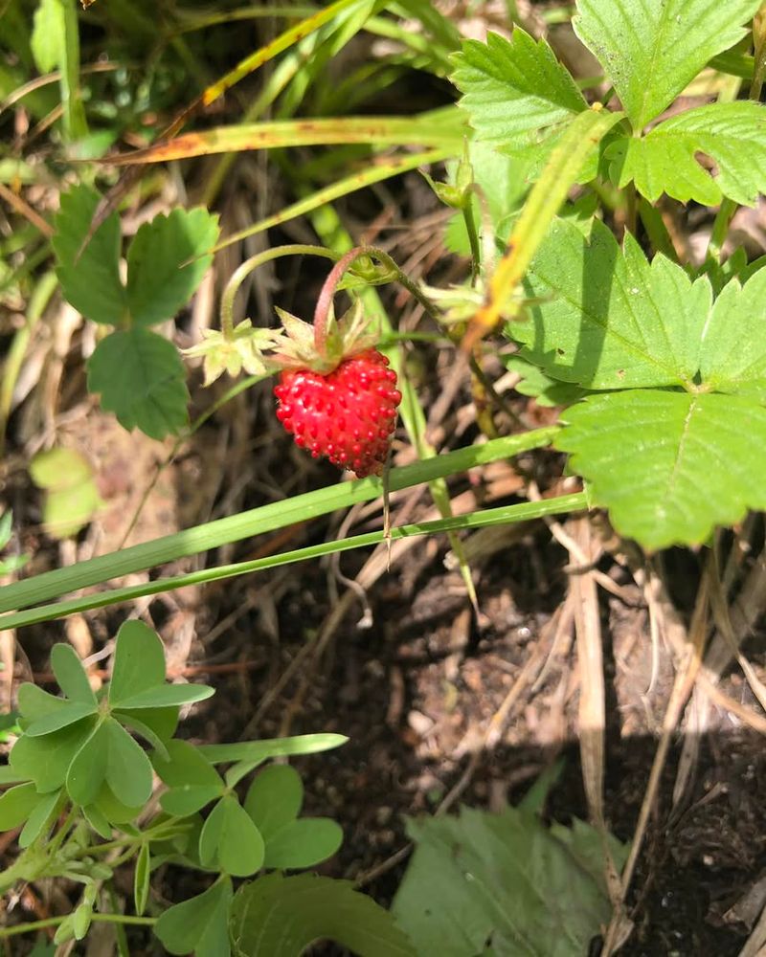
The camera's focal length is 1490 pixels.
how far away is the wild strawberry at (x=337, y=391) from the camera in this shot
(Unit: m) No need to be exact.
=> 0.15 meters.
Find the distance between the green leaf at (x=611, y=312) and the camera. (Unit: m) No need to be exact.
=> 0.16 meters.
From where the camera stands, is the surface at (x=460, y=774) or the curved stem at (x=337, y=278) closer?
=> The curved stem at (x=337, y=278).
